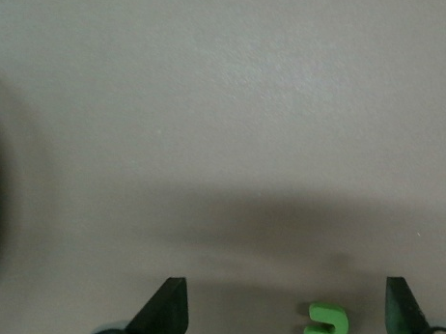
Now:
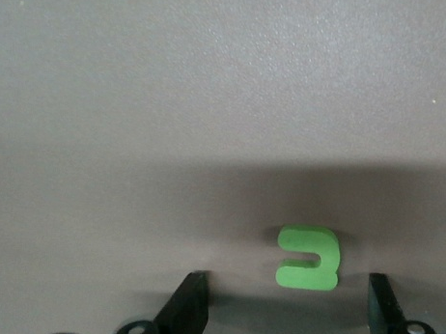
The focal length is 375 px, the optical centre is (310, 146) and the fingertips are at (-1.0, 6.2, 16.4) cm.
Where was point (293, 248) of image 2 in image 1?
[319, 319]
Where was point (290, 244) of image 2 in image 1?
[317, 317]
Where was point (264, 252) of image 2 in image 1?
[296, 319]
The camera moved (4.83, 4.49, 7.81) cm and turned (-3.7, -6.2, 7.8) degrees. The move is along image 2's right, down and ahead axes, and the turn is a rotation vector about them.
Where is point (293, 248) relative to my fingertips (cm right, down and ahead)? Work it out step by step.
Same point in image 1: (319, 319)
Lens distortion: small
Without the rotation = (319, 319) rotated by (3.7, 6.2, -7.8) degrees = (380, 287)
Disparity in x = 380 - 293 = 87 px
Pixels from centre = 380 - 310 = 70 px
Depth = (focal length × move right - pixels from centre × move ahead) / disparity = (375 × 4.83 - 70 × 7.81) / 87 = (1811.25 - 546.7) / 87 = 1264.55 / 87 = 14.5 cm
Right of the camera = (x - centre x) × depth / focal length = (293 - 310) × 14.5 / 375 = -0.7 cm
Down from the camera = (y - centre y) × depth / focal length = (248 - 146) × 14.5 / 375 = 3.9 cm
Offset = (right, down, depth) - fingertips = (-0.7, 3.9, 14.5) - (-1.0, 6.2, 16.4) = (0.3, -2.3, -1.9) cm
Would closing now pinch that exact spot? no
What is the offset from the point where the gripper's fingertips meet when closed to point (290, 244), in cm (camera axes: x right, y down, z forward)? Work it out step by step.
Same point in image 1: (317, 317)
Lens distortion: small
Without the rotation = (317, 317) rotated by (3.7, 6.2, -7.8) degrees = (378, 285)
Disparity in x = 378 - 290 = 88 px
Pixels from centre = 378 - 310 = 68 px
Depth = (focal length × move right - pixels from centre × move ahead) / disparity = (375 × 4.83 - 68 × 7.81) / 88 = (1811.25 - 531.08) / 88 = 1280.17 / 88 = 14.5 cm
Right of the camera = (x - centre x) × depth / focal length = (290 - 310) × 14.5 / 375 = -0.8 cm
Down from the camera = (y - centre y) × depth / focal length = (244 - 146) × 14.5 / 375 = 3.8 cm
Offset = (right, down, depth) - fingertips = (-0.8, 3.8, 14.5) - (-1.0, 6.2, 16.4) = (0.2, -2.4, -1.9) cm
Would closing now pinch that exact spot? no
